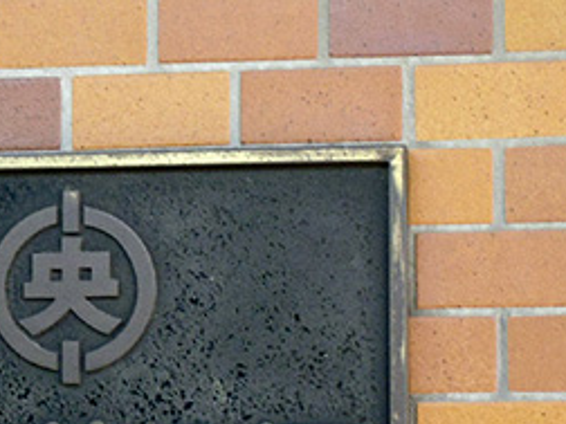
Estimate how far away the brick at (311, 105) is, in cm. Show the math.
Edge pixels: (241, 104), (401, 104)
Real size ≈ 9.7 cm
Size in the image = 401 - 241 = 160 px
Focal length ≈ 2110 px
Distance from the camera = focal length × real size / size in the image = 2110 × 9.7 / 160 = 127.9 cm
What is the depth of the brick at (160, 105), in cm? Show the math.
Edge pixels: (72, 113), (229, 107)
Real size ≈ 9.6 cm
Size in the image = √((229 - 72)² + (113 - 107)²) = 157 px
Distance from the camera = focal length × real size / size in the image = 2110 × 9.6 / 157 = 129.0 cm
